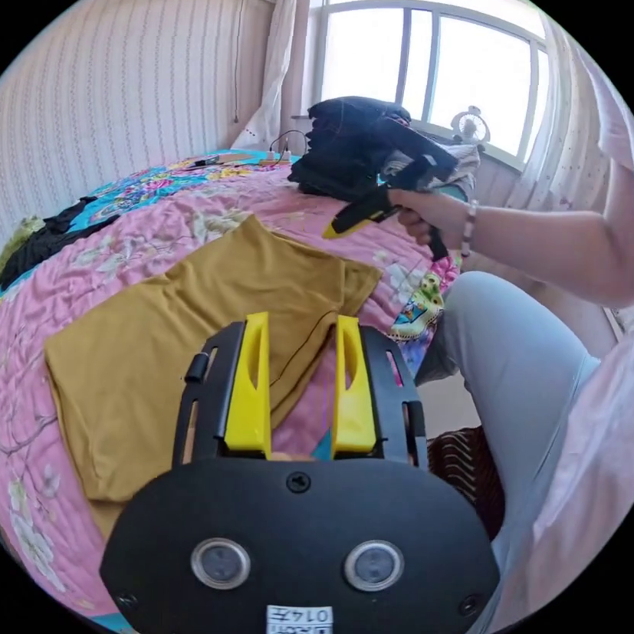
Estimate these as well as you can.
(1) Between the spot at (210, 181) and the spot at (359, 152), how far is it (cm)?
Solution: 69.3cm
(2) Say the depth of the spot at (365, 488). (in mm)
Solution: 45mm
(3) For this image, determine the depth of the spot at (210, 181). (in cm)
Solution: 81.6cm
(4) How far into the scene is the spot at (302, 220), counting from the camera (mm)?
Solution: 521mm
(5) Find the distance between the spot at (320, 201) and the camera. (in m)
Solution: 0.643m
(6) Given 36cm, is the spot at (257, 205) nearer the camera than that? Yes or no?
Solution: no
